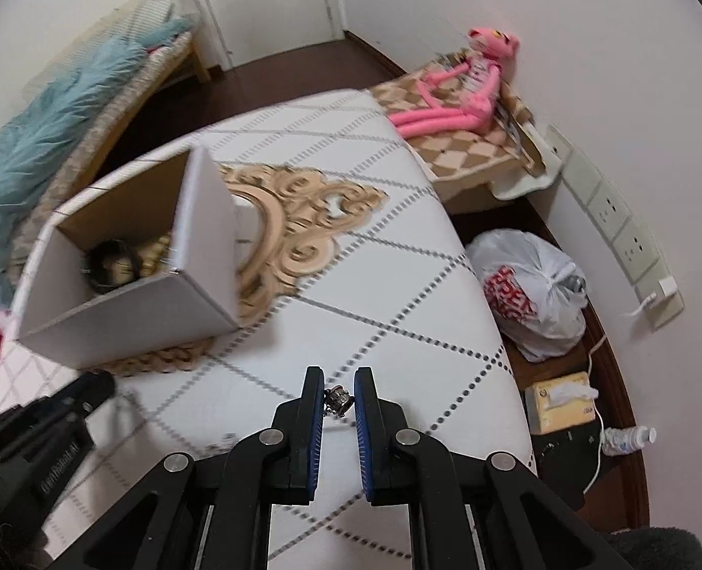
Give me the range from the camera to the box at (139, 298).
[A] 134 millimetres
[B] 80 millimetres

[A]

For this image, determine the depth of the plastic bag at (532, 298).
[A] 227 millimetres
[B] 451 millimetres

[B]

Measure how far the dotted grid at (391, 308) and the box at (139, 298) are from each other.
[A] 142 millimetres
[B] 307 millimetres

[A]

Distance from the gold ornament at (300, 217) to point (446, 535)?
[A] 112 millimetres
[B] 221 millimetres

[B]

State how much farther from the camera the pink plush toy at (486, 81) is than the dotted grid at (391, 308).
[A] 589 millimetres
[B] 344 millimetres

[B]

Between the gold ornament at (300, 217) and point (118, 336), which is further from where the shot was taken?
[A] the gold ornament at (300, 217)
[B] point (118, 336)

[A]

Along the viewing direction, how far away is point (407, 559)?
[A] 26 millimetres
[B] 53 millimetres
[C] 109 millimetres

[C]

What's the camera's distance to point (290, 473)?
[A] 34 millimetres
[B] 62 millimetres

[B]

